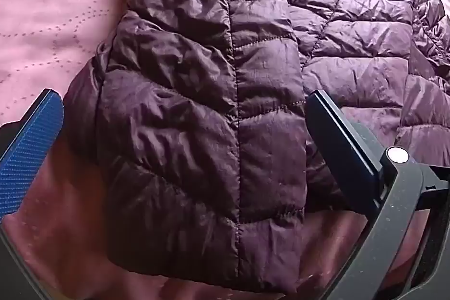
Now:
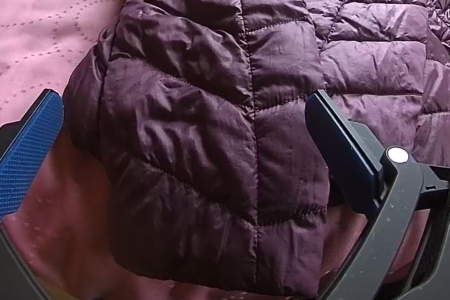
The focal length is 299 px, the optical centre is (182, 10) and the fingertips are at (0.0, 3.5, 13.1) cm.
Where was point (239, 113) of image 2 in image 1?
[224, 121]
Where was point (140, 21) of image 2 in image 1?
[136, 36]
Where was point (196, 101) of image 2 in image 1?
[185, 110]
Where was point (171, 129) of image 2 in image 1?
[162, 135]
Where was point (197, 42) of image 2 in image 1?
[188, 57]
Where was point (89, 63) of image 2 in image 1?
[88, 74]
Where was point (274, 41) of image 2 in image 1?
[259, 57]
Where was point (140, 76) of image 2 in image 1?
[135, 86]
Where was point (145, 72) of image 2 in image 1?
[140, 83]
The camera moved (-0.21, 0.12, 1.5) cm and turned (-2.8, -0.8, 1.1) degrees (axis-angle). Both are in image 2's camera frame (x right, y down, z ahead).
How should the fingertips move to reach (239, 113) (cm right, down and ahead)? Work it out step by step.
In image 1: (224, 121)
Lens distortion: small
With the camera's turn undone = (224, 121) rotated by (2.8, 0.8, -1.1) degrees = (229, 104)
Parallax in x = 229 − 239 = -10 px
Pixels from centre = 229 − 182 = 47 px
Depth = (focal length × move right − pixels from centre × move ahead) ÷ parallax = (299 × (-0.21) − 47 × 1.5) ÷ (-10) = (-62.79 − 70.5) ÷ (-10) = -133.29 ÷ (-10) = 13.3 cm
Right of the camera ≈ 2.7 cm
Down from the camera ≈ 4.8 cm
From the fingertips = (right, down, depth) − fingertips = (2.7, 4.8, 13.3) − (0.0, 3.5, 13.1) = (2.7, 1.3, 0.2) cm
If I closed now, would that point be between the fingertips? maybe
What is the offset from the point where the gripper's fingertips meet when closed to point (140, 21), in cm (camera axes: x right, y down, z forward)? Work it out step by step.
In image 1: (136, 36)
Lens distortion: small
With the camera's turn undone = (136, 36) rotated by (2.8, 0.8, -1.1) degrees = (141, 22)
Parallax in x = 141 − 140 = 1 px, too small to triangulate
Depth by eye ≈ 20.3 cm
Right of the camera = (x − centre x) × depth ÷ focal length = (140 − 182) × 20.3 ÷ 299 = -2.9 cm
Down from the camera = (y − centre y) × depth ÷ focal length = (21 − 10) × 20.3 ÷ 299 = 0.7 cm
From the fingertips = (right, down, depth) − fingertips = (-2.9, 0.7, 20.3) − (0.0, 3.5, 13.1) = (-2.9, -2.8, 7.2) cm
If I closed now, would that point be between the fingertips? no
